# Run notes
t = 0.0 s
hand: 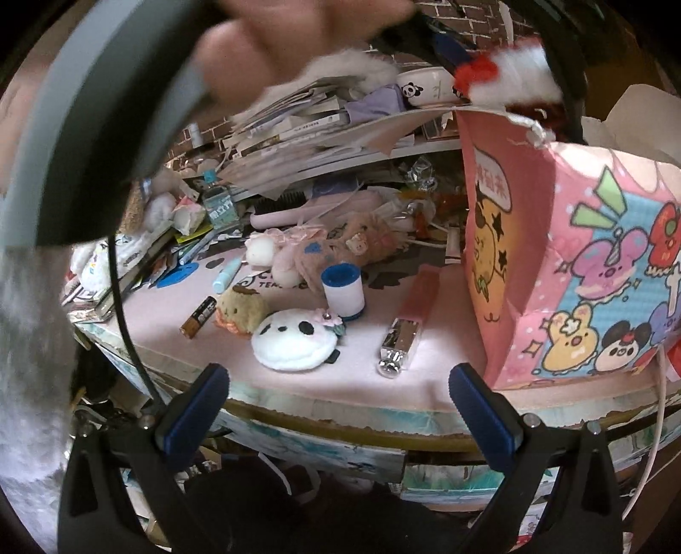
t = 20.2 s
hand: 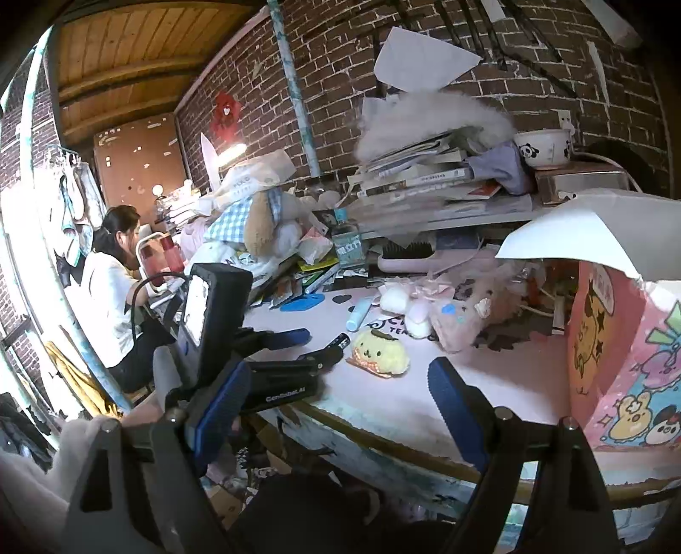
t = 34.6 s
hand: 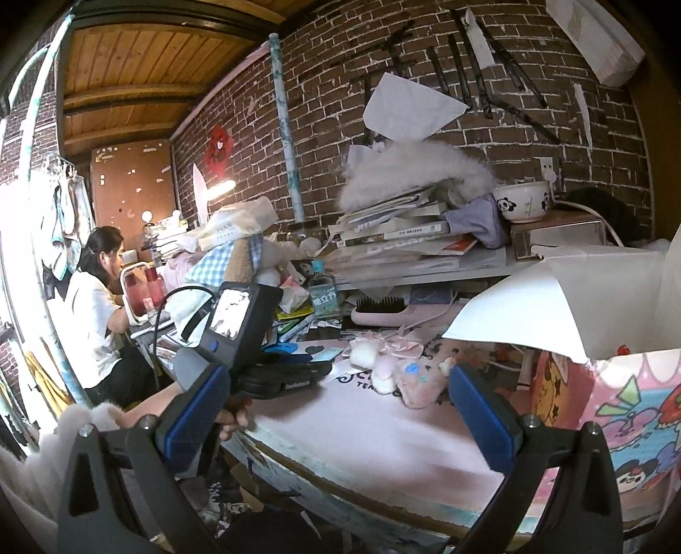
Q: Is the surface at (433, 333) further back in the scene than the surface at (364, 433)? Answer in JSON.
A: {"estimate": true}
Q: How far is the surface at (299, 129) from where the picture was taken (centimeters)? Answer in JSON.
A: {"estimate_cm": 84}
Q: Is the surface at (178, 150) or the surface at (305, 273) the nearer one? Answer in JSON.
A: {"estimate": "surface at (305, 273)"}
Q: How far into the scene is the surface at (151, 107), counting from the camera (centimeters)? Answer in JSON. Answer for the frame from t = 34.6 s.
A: {"estimate_cm": 89}
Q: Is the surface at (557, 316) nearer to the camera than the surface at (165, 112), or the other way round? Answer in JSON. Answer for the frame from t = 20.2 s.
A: {"estimate": "surface at (557, 316)"}
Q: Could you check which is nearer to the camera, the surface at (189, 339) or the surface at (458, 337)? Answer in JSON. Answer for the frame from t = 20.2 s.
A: {"estimate": "surface at (189, 339)"}
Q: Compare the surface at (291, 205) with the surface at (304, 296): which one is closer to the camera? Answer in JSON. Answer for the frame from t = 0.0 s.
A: {"estimate": "surface at (304, 296)"}
